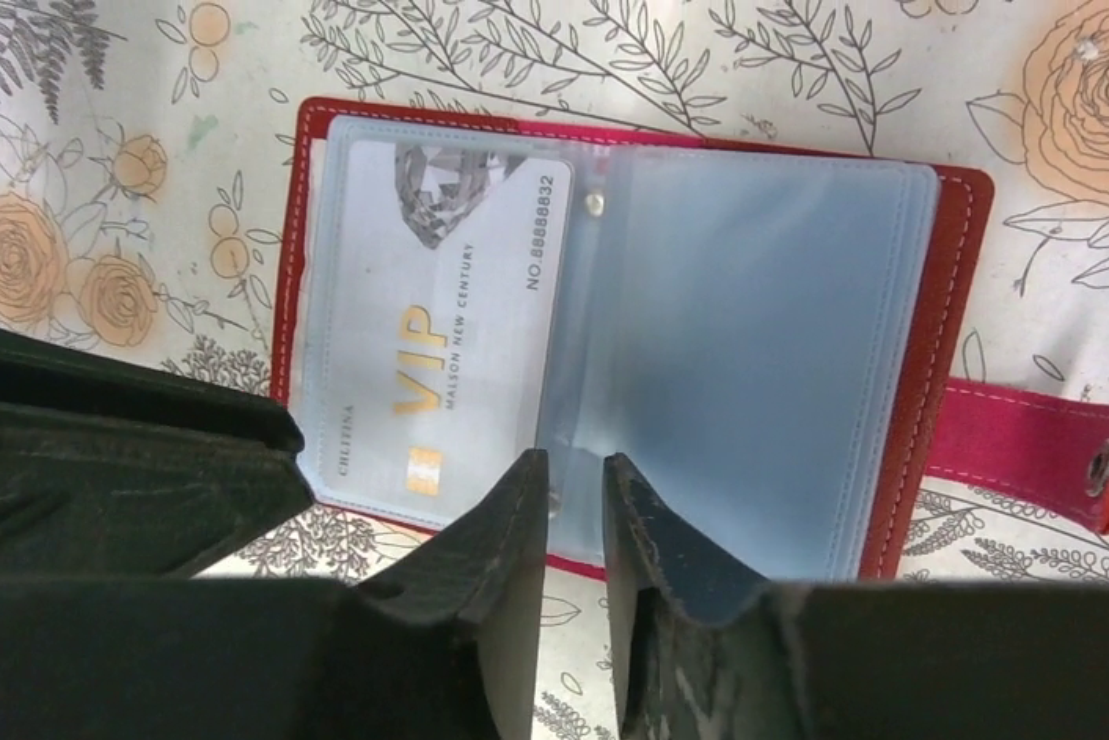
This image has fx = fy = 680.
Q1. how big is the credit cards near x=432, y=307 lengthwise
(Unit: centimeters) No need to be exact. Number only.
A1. 9

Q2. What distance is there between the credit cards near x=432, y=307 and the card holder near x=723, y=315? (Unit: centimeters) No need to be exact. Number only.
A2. 7

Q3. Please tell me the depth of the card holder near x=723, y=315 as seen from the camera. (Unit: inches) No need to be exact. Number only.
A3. 6

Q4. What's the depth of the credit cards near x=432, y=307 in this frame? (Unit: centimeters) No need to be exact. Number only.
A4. 16

